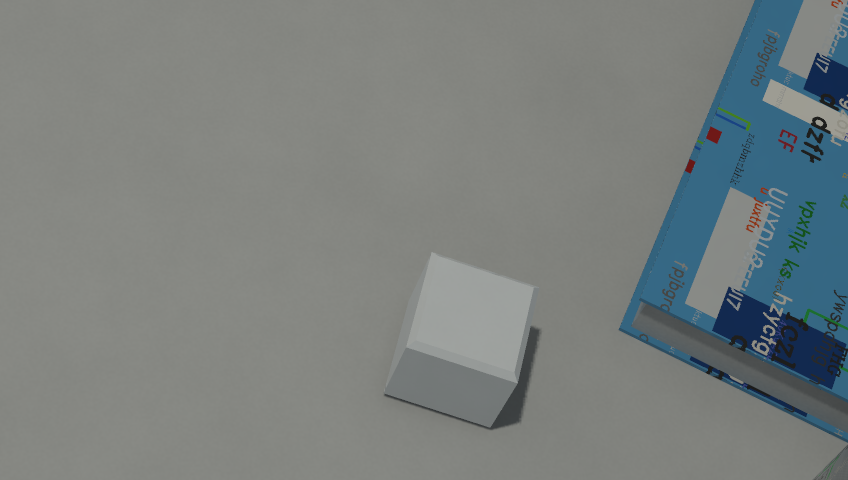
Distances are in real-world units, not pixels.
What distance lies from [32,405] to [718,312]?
138 mm

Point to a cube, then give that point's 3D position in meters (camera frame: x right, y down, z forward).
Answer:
(462, 340), at (0.007, 0.019, 0.358)

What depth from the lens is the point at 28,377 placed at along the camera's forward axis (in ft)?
1.173

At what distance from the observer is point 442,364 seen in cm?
35.8

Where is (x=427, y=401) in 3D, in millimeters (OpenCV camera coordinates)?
(1, 32, 371)

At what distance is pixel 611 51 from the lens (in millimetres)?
433

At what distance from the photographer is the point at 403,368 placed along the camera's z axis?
1.190 feet

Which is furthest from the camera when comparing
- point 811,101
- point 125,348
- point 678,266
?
point 811,101

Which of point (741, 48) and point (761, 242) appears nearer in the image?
point (761, 242)

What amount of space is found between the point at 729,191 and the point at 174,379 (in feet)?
0.409

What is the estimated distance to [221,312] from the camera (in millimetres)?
374

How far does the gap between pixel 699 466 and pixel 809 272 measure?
48 mm

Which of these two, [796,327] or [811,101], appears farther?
[811,101]

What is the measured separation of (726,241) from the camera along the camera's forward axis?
15.56 inches

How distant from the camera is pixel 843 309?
393mm

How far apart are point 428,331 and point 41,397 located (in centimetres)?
7.4

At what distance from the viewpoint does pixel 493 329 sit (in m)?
0.361

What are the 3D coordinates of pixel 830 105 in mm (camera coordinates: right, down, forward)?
(90, -30, 422)
